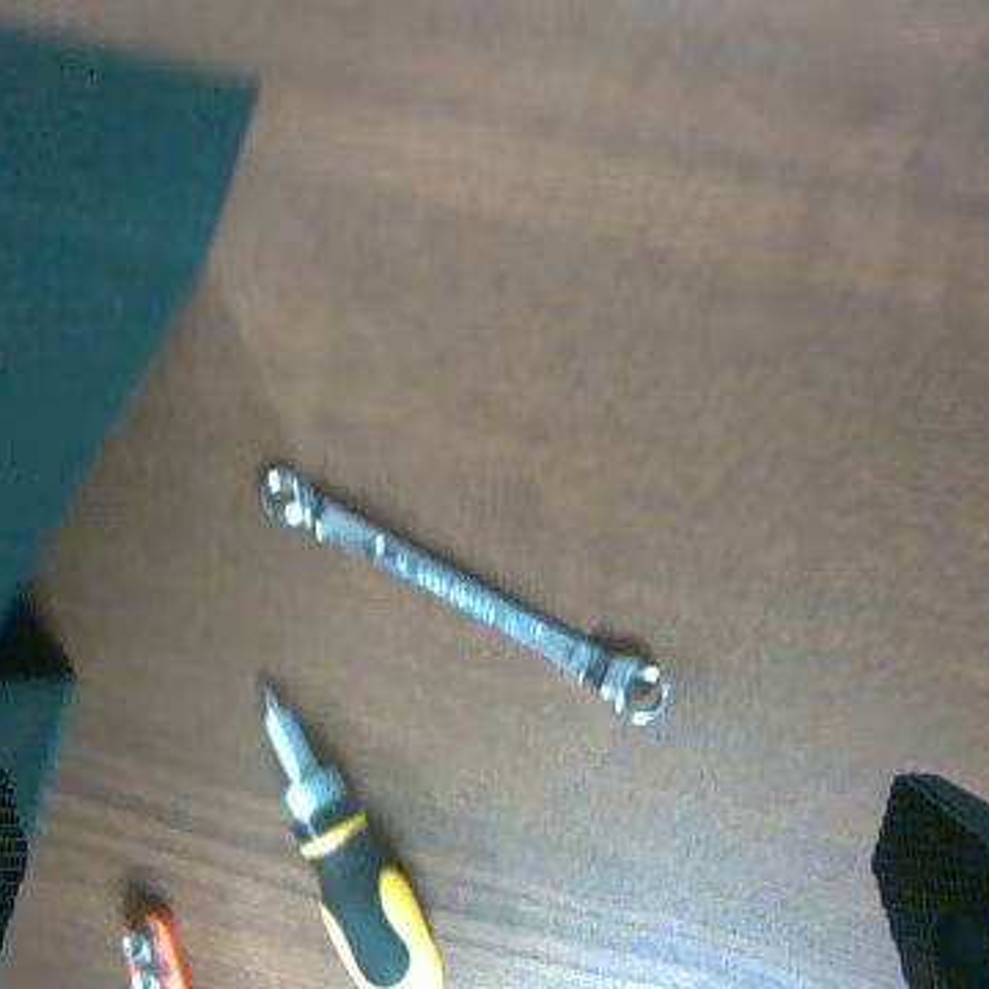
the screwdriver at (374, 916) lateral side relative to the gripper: left
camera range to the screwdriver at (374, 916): 29.2 cm
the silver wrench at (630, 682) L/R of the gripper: right
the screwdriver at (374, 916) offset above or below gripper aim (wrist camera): down by 17.7 cm
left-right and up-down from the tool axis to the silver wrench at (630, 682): right by 6.6 cm, down by 13.0 cm
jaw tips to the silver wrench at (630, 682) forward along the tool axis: 19.9 cm
